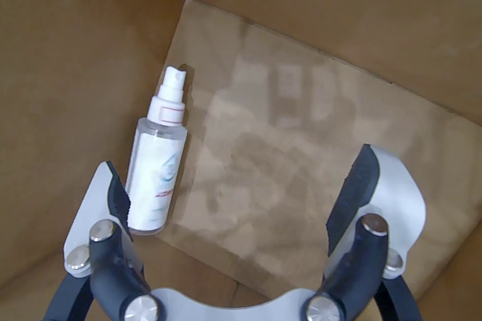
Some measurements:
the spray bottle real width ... 4cm
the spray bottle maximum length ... 15cm
